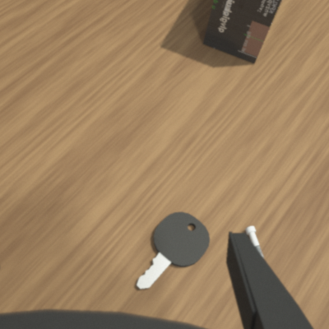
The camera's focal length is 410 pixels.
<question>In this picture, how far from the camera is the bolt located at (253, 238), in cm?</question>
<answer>Roughly 20.4 centimetres from the viewpoint.</answer>
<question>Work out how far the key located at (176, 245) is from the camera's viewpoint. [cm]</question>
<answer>Roughly 19.9 centimetres.</answer>
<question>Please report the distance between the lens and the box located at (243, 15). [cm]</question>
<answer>Roughly 24.2 centimetres.</answer>
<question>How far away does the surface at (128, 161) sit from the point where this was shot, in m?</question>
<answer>About 0.222 metres from the camera.</answer>
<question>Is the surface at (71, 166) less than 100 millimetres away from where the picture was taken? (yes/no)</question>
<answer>No</answer>
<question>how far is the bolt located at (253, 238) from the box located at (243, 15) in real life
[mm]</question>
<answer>Roughly 127 millimetres.</answer>
